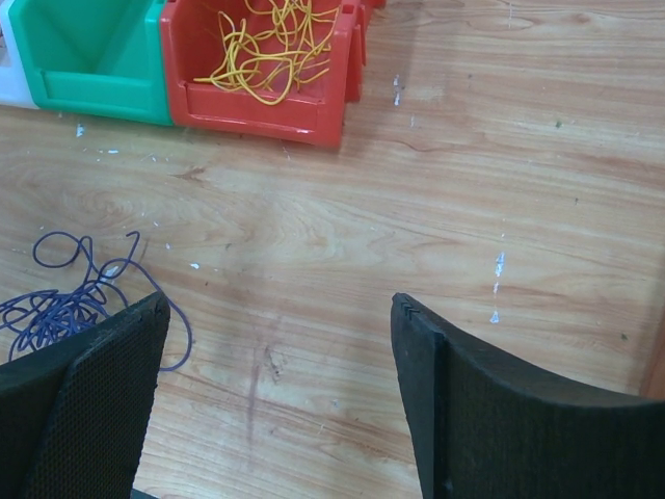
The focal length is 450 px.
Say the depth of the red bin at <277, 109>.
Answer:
27.7 centimetres.
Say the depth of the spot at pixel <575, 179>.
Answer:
28.2 centimetres.
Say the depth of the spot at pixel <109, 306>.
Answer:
29.1 centimetres.
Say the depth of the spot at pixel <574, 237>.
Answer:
27.0 centimetres.
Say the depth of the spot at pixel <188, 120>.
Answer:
29.5 centimetres.
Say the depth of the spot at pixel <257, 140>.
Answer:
32.1 centimetres.
